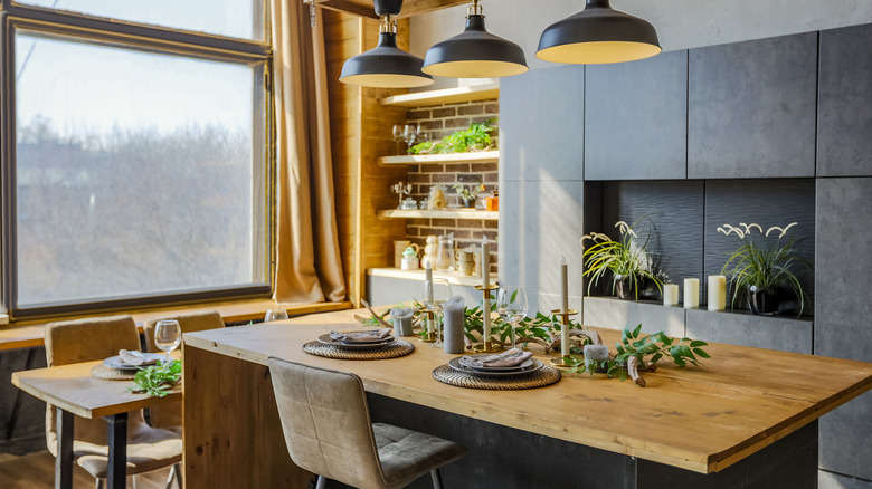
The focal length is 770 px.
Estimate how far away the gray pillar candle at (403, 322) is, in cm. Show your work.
Opposite edges: (402, 307), (402, 337)
Actual size ≈ 10.6 cm
Size in pixels = 337 − 307 = 30 px
Depth = focal length × actual size / size in pixels = 770 × 10.6 / 30 = 272.1 cm
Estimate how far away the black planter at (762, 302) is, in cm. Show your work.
Opposite edges: (748, 300), (780, 300)
Actual size ≈ 14.8 cm
Size in pixels = 780 − 748 = 32 px
Depth = focal length × actual size / size in pixels = 770 × 14.8 / 32 = 356.1 cm
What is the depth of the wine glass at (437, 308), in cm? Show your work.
Opposite edges: (437, 277), (437, 346)
Actual size ≈ 24.2 cm
Size in pixels = 346 − 277 = 69 px
Depth = focal length × actual size / size in pixels = 770 × 24.2 / 69 = 270.1 cm
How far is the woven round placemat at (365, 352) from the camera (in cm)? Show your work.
Opposite edges: (302, 350), (414, 350)
Actual size ≈ 35.8 cm
Size in pixels = 414 − 302 = 112 px
Depth = focal length × actual size / size in pixels = 770 × 35.8 / 112 = 246.1 cm
